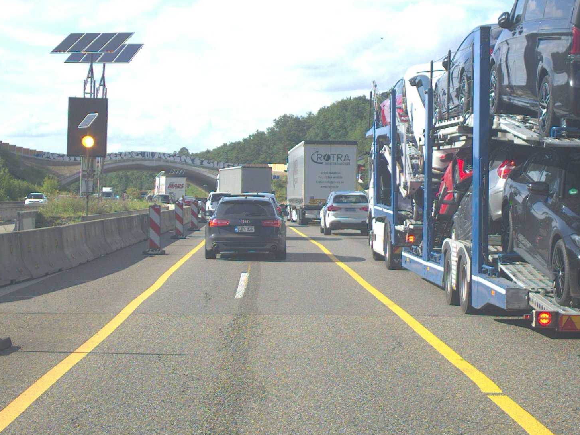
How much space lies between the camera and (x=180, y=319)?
16291 mm

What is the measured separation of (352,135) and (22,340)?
51067 mm

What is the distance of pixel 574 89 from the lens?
13.3m

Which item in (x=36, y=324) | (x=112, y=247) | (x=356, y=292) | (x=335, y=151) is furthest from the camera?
(x=335, y=151)

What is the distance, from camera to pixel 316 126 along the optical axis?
6427cm

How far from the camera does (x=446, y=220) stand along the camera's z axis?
68.1 feet

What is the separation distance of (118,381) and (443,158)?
47.1ft

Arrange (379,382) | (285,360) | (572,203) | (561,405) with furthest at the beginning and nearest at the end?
(572,203) > (285,360) > (379,382) > (561,405)

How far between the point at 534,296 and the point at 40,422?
6.42 metres

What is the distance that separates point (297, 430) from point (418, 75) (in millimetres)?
18444

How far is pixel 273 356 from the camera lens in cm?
1270

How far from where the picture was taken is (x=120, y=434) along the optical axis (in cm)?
854

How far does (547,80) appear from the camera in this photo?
1604 cm

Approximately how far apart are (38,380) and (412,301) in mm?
9084

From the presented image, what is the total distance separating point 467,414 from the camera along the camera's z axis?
9503mm

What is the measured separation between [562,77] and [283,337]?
3962 mm

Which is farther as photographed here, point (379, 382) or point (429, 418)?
point (379, 382)

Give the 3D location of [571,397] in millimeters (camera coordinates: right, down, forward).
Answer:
(2101, 1339, 10233)

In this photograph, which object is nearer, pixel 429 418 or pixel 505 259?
pixel 429 418

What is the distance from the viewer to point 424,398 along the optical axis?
10215mm

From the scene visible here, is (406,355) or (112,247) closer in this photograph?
(406,355)

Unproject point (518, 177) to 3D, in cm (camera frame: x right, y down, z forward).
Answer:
(289, -50, 1728)

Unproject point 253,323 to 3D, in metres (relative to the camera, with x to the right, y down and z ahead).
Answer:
(-0.43, 1.23, 15.87)
